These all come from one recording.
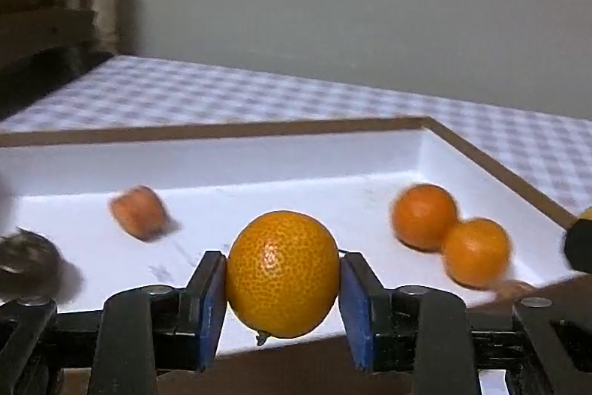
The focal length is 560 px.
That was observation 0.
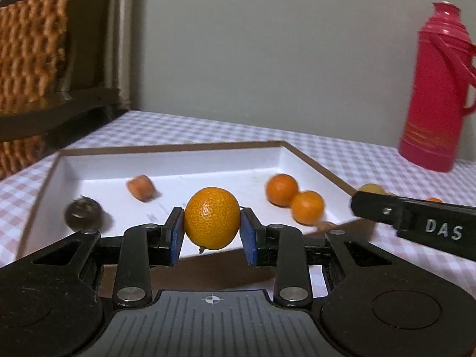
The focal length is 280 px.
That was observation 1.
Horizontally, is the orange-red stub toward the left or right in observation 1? Left.
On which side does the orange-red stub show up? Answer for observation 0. Left.
